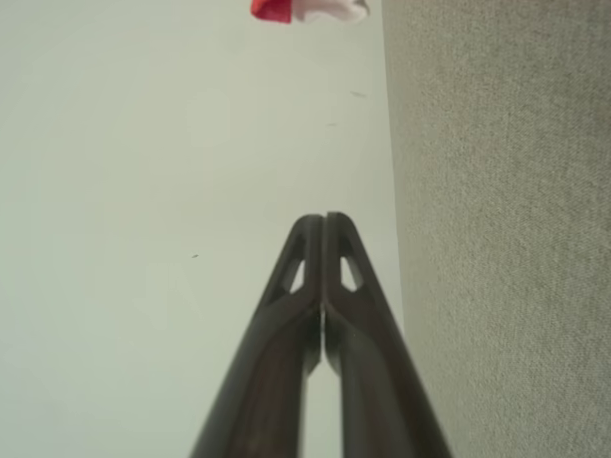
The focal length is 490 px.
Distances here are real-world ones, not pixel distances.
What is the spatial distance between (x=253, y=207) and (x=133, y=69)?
0.207m

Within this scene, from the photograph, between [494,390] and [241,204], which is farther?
[241,204]

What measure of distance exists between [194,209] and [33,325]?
26.6 cm

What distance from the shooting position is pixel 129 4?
18.60 inches

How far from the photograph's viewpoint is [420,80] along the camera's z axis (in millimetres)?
278

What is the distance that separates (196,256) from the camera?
2.067 feet

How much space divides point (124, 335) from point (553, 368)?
605 millimetres

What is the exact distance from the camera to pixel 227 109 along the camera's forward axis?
0.541 m

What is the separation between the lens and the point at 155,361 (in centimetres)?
70.3

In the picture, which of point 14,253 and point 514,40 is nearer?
point 514,40

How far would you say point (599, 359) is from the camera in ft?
0.525

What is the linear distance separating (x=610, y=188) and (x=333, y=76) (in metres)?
0.432

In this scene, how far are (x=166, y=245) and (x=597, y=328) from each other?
1.741 feet

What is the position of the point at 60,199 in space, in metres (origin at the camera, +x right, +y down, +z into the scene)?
(-0.278, -0.034, 0.573)

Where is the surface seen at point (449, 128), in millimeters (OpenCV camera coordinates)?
(74, -51, 244)

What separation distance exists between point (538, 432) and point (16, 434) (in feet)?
2.534

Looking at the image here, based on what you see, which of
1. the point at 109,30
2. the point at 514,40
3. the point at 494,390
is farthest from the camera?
the point at 109,30

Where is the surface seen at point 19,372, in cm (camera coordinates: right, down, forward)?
(-38.3, 19.1, 70.0)

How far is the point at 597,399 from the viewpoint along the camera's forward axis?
0.167m

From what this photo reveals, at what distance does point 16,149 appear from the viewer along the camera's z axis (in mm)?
540

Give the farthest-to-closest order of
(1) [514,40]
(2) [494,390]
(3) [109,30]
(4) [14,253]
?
(4) [14,253] → (3) [109,30] → (2) [494,390] → (1) [514,40]

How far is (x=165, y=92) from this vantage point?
524 millimetres

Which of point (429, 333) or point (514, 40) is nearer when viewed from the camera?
point (514, 40)
